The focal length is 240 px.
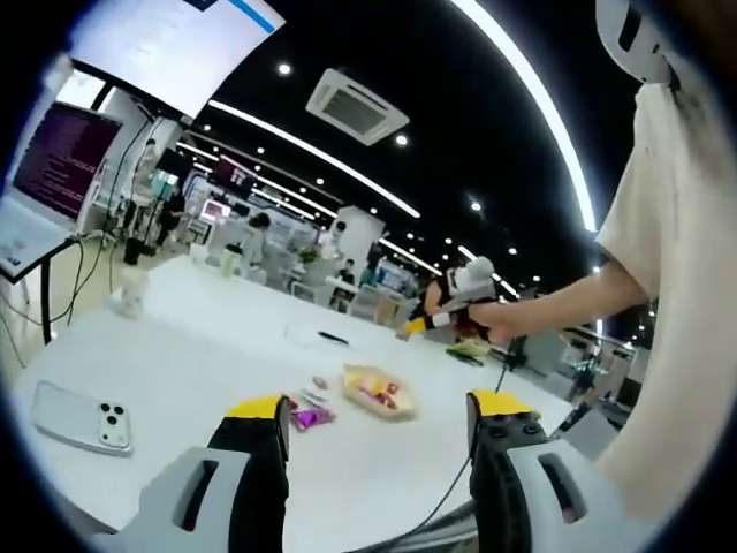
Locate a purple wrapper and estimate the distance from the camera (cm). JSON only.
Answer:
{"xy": [308, 415], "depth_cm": 34.6}

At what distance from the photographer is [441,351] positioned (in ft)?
4.939

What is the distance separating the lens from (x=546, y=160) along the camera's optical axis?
77.57 inches

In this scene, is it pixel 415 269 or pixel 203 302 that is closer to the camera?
pixel 203 302

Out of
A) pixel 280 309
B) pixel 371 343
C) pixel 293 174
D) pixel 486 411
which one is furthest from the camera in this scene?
pixel 293 174

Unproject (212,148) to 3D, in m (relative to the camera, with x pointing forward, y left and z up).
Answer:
(4.642, 4.188, 3.484)

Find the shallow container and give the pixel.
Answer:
[375,391]

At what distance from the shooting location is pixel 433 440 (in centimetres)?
42.4

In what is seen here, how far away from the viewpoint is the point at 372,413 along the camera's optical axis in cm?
46.3

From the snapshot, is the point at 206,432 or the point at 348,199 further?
the point at 348,199

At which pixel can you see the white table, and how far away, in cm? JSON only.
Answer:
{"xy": [173, 370], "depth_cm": 27.2}

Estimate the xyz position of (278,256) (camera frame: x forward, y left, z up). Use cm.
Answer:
(284.9, 117.1, 31.3)

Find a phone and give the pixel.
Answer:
(78, 415)

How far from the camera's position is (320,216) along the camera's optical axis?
5.257 meters

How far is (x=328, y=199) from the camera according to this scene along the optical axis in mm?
5292

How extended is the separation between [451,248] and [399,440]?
205.12 inches

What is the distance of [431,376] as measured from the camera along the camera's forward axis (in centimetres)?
89.8

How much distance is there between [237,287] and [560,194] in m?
3.486

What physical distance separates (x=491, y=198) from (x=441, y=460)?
3.788 meters

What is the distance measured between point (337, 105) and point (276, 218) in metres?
3.658

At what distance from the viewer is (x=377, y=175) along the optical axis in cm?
421.0
